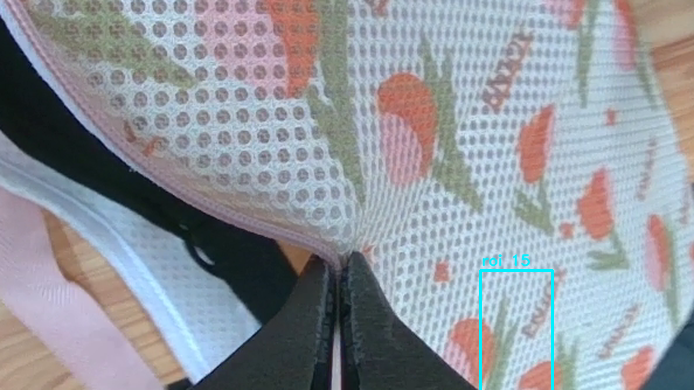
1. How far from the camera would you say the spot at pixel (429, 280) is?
The depth is 18.5 centimetres.
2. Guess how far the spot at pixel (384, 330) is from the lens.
About 10.3 centimetres.
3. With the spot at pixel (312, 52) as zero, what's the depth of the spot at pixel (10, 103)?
The spot at pixel (10, 103) is 2.4 centimetres farther back.
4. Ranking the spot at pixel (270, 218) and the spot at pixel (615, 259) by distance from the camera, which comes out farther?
The spot at pixel (615, 259) is more distant.
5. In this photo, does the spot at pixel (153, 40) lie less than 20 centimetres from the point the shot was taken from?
Yes.
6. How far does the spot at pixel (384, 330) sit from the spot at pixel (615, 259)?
Somewhere around 16.7 centimetres.
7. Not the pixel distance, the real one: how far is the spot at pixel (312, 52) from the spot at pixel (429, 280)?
Approximately 6.6 centimetres.
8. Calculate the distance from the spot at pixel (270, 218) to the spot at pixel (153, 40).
Close to 3.8 centimetres.
